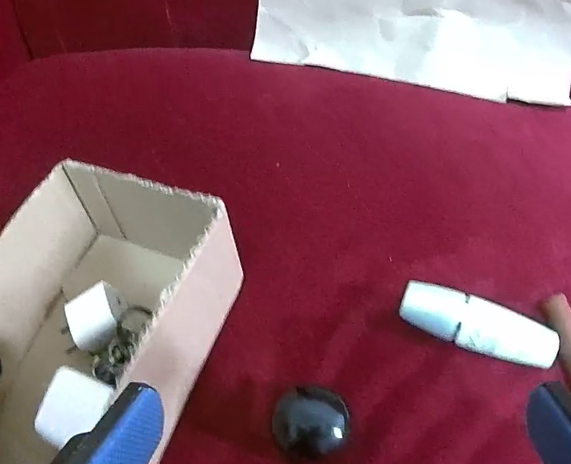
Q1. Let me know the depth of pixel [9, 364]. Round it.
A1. Maybe 9 in.

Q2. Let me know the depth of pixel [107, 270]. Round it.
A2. Maybe 11 in.

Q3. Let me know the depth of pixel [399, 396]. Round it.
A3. Maybe 8 in.

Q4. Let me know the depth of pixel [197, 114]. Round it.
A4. Maybe 15 in.

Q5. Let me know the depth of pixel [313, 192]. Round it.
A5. Maybe 12 in.

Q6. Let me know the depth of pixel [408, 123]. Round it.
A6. Maybe 13 in.

